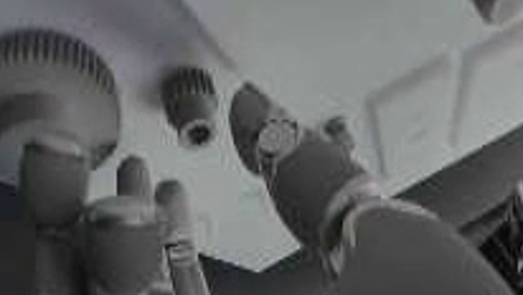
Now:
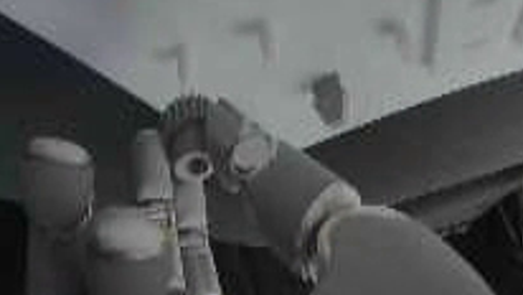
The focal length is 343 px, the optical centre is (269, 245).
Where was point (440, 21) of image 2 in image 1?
[387, 157]
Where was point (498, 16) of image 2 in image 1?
[433, 137]
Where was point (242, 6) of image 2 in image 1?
[245, 184]
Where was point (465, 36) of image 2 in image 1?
[410, 156]
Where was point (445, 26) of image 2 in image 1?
[392, 157]
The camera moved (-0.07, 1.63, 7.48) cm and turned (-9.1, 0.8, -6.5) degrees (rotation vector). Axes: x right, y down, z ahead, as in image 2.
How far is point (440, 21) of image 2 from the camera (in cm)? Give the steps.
Same point in image 1: (387, 157)
Lens distortion: too large to triangulate
Depth by eye ≈ 15.5 cm
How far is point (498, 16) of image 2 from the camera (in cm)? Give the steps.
Same point in image 1: (433, 137)
Lens distortion: too large to triangulate
Depth by eye ≈ 15.5 cm
